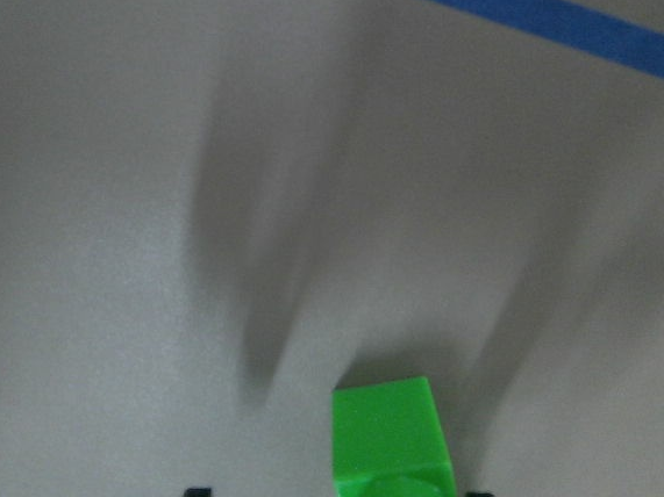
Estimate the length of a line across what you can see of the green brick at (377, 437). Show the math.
True span: about 3.2 cm
Opposite edges: (332, 437), (444, 437)
Span in pixels = 444 - 332 = 112 px
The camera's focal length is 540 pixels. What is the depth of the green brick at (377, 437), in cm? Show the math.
Depth = focal length * true span / span in pixels = 540 * 3.2 / 112 = 15.4 cm
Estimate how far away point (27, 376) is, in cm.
18.2
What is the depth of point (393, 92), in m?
0.149
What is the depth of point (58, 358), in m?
0.179
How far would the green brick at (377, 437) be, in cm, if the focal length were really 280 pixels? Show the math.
Depth = focal length * true span / span in pixels = 280 * 3.2 / 112 = 8.0 cm
